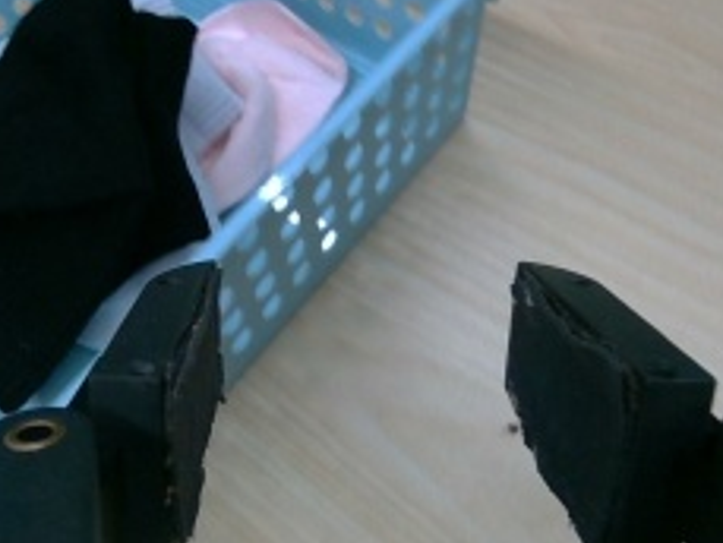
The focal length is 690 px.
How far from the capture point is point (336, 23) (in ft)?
0.957

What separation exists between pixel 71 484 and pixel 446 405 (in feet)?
0.587

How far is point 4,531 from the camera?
53 mm

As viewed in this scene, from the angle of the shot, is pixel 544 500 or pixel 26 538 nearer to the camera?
pixel 26 538

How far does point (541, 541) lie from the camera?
0.208 meters

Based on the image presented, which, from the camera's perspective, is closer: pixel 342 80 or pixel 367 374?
pixel 367 374

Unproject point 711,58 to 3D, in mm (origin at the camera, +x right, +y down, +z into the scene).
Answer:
(141, -87, 290)

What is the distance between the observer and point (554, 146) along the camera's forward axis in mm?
273

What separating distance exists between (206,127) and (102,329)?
85 mm

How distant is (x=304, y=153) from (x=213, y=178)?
89 mm

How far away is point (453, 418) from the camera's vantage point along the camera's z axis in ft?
0.741

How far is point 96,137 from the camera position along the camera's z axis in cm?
22.1

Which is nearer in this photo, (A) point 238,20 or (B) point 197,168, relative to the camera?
(B) point 197,168

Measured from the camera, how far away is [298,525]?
0.212 m

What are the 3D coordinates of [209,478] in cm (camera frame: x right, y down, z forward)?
(-5.0, 6.7, 22.0)

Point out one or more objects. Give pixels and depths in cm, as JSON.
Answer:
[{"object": "basket", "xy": [396, 67], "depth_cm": 18.5}]

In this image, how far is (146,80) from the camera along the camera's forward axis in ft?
0.731

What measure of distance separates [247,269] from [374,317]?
0.066m
